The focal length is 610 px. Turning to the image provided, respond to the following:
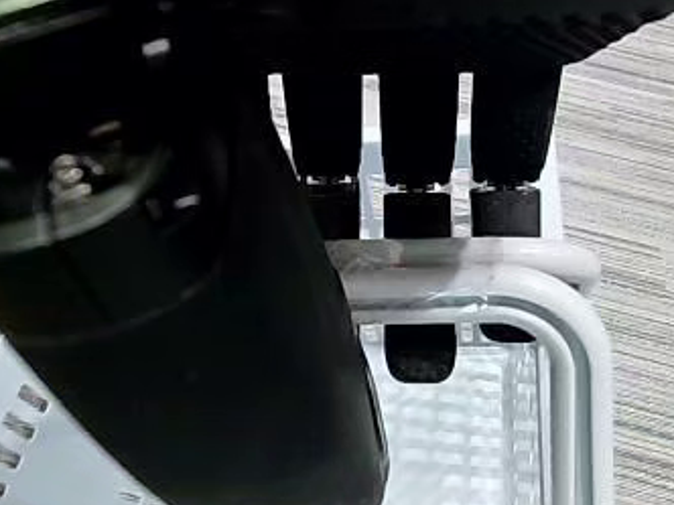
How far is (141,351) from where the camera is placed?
6.3 centimetres

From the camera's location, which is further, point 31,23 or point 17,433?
point 17,433

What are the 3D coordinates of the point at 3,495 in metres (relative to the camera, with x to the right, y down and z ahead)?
(-0.143, 0.105, 0.270)

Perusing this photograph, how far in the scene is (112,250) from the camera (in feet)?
0.18

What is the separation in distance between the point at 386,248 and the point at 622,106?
1.18m

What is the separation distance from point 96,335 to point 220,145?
2.2 centimetres

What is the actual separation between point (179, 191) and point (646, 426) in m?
0.76

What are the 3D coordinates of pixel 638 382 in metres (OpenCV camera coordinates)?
(0.368, 0.159, 0.723)

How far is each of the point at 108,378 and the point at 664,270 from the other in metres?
0.93

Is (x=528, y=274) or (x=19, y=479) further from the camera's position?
(x=19, y=479)

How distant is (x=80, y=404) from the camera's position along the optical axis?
0.224ft

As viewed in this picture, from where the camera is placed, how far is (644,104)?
3.702ft

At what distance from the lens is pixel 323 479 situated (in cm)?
8.7

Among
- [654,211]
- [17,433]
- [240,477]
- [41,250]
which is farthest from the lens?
[654,211]

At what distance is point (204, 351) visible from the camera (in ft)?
0.21

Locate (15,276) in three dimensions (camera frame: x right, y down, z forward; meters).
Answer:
(-0.029, 0.002, 0.057)

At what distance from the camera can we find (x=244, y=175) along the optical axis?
0.06 meters

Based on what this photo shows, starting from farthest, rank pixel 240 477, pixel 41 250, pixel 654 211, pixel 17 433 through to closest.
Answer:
pixel 654 211 > pixel 17 433 > pixel 240 477 > pixel 41 250

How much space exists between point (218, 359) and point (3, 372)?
0.24 m

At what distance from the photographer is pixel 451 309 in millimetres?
98

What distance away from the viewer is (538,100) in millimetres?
105

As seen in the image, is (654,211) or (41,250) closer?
(41,250)
